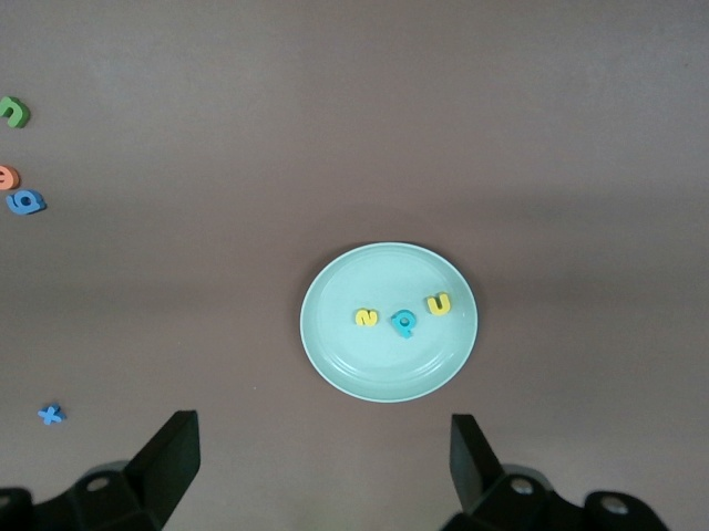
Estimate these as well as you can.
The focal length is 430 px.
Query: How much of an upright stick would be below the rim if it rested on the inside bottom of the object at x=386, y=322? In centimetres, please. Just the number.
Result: 1.8
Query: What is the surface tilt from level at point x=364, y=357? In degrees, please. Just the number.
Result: 2
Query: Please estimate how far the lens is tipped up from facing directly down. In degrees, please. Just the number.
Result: 18
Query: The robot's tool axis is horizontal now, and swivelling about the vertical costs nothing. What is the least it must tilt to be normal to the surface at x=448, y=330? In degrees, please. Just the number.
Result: 70
